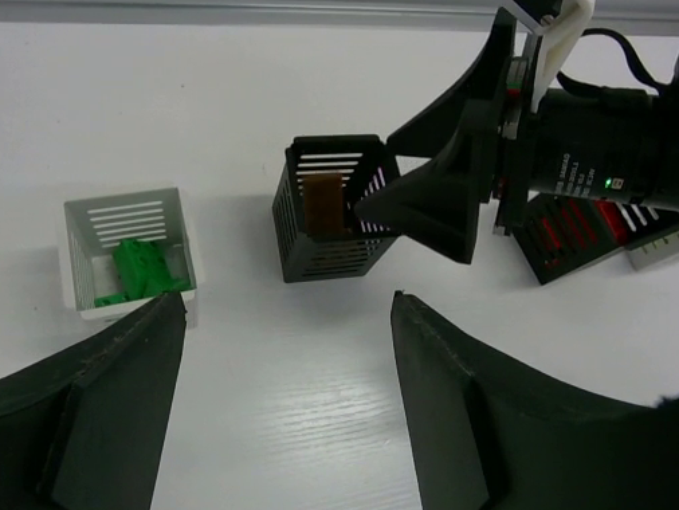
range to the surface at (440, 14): 0.645 m
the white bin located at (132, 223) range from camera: 0.381 m
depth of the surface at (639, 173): 0.263 m
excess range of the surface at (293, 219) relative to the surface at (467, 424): 0.318 m
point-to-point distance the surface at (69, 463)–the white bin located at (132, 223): 0.329 m
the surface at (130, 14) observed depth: 0.528 m
